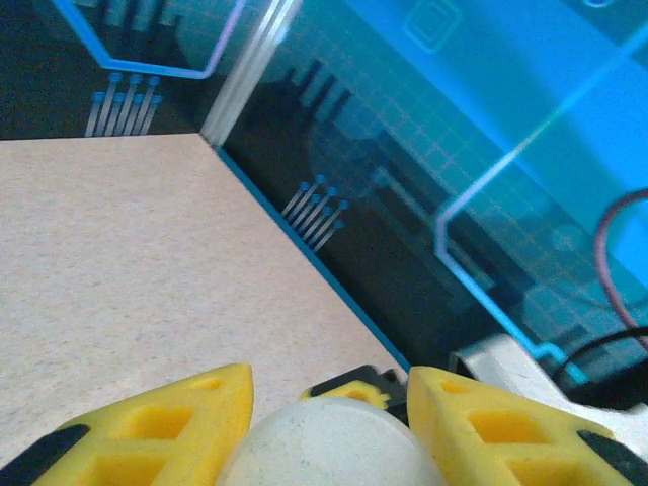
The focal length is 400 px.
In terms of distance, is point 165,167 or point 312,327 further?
point 165,167

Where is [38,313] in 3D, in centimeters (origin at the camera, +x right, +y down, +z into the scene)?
(-33.9, 8.4, 46.4)

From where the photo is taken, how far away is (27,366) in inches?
16.68

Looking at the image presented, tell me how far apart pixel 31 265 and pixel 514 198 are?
70.1 centimetres

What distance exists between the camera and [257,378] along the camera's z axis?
57.7 centimetres

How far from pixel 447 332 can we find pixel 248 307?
1.247ft

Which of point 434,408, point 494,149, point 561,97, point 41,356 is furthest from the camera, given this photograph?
point 494,149

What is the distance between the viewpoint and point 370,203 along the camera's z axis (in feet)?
2.53

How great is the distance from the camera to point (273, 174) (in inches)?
34.58

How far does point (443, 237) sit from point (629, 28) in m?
0.38

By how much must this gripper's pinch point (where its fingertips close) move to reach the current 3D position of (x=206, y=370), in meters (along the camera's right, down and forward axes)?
(-0.163, 0.141, 0.446)

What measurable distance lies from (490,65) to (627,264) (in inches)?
14.29

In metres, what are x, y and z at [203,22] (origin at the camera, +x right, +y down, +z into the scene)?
(-0.211, -0.383, 0.680)

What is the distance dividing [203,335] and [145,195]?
27.9 cm

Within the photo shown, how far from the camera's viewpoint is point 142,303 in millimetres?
549

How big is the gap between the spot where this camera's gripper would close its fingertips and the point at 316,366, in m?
0.59

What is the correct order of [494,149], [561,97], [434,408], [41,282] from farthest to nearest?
[494,149]
[561,97]
[41,282]
[434,408]

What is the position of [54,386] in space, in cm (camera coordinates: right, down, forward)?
(-29.4, 15.7, 42.5)

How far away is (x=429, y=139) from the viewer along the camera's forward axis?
0.68 metres

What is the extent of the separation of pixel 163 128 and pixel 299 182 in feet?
0.99

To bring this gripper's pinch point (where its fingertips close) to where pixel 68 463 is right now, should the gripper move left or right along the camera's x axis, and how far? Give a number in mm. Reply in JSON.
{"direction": "left", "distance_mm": 37}

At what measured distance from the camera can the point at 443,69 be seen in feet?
2.10

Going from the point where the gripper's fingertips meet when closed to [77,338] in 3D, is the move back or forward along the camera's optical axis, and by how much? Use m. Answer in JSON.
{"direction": "forward", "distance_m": 0.377}

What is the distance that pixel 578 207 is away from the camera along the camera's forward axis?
0.59 metres

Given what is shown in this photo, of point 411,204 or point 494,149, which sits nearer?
point 494,149

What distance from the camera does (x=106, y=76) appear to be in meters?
0.63

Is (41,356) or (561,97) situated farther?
(561,97)
